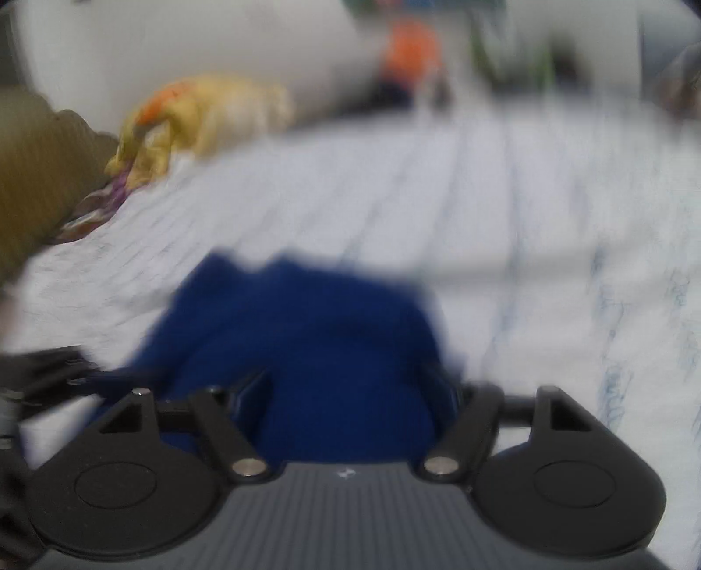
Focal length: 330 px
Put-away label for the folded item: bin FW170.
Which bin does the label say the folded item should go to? The label says it goes to bin FW170.
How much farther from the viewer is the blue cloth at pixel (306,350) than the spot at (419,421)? About 31 millimetres
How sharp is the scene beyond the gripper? Quite blurry, out of focus.
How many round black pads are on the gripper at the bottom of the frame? Two.
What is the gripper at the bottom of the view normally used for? It's used for grasping and holding objects so they can be picked up and moved.
